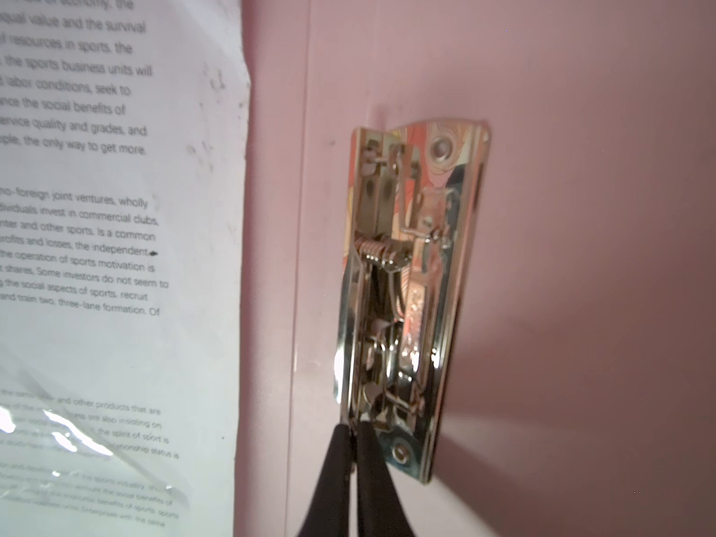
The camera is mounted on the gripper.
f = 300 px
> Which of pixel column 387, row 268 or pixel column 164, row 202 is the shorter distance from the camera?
Pixel column 387, row 268.
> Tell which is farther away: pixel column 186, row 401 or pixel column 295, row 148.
Pixel column 186, row 401.
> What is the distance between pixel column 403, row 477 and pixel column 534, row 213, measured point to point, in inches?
Around 3.7 inches.
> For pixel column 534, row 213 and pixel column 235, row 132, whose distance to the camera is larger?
Pixel column 235, row 132.
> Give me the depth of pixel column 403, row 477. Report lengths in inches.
Around 4.2 inches.
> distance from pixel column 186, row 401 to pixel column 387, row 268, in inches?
Around 4.3 inches.
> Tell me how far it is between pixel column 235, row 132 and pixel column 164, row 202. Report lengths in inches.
Around 1.5 inches.
